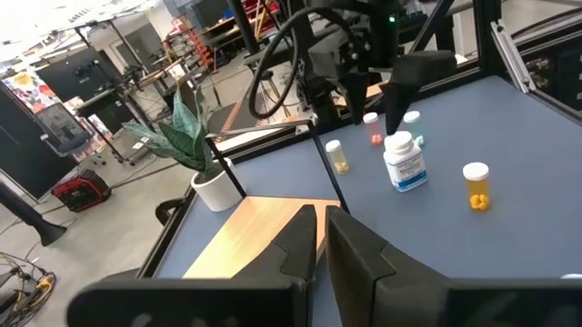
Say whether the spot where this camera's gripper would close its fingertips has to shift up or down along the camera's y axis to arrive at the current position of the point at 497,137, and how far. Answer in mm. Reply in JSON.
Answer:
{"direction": "up", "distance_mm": 64}

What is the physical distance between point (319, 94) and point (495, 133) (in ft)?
1.117

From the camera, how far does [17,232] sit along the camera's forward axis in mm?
3588

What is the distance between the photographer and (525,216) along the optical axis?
0.340 m

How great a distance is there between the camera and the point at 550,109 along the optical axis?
1.517 feet

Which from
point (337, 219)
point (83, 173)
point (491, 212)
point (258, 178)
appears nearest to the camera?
point (337, 219)

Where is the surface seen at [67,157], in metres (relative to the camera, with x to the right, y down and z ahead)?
(-3.224, -0.123, 4.156)

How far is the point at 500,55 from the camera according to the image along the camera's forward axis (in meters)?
0.566

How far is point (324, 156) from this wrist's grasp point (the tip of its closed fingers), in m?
0.273

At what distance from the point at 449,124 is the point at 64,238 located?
13.206 ft

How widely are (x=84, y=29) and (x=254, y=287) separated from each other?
517.9 centimetres

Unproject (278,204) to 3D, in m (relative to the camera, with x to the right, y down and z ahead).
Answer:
(-0.024, 0.063, 0.482)

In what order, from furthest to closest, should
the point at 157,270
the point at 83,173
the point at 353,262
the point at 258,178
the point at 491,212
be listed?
the point at 83,173
the point at 258,178
the point at 157,270
the point at 491,212
the point at 353,262

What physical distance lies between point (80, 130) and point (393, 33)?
486.3 centimetres

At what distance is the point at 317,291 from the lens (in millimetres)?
377

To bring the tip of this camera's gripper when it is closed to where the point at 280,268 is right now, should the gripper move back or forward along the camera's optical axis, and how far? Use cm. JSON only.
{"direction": "back", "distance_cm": 4.8}

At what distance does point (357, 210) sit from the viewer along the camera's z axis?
1.519 feet

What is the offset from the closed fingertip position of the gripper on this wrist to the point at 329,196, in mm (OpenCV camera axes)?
(53, 35, 409)

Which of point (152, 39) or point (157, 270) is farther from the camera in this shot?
point (152, 39)

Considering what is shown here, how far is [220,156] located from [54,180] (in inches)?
187.92

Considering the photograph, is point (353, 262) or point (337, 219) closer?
point (353, 262)

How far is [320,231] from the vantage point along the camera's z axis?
0.394 meters

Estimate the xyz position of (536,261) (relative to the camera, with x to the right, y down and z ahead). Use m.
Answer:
(0.249, 0.097, 0.298)

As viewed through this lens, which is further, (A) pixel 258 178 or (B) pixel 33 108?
(B) pixel 33 108

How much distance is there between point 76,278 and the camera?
2.467 metres

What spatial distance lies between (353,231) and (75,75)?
188.76 inches

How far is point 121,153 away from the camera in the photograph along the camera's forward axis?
14.432 ft
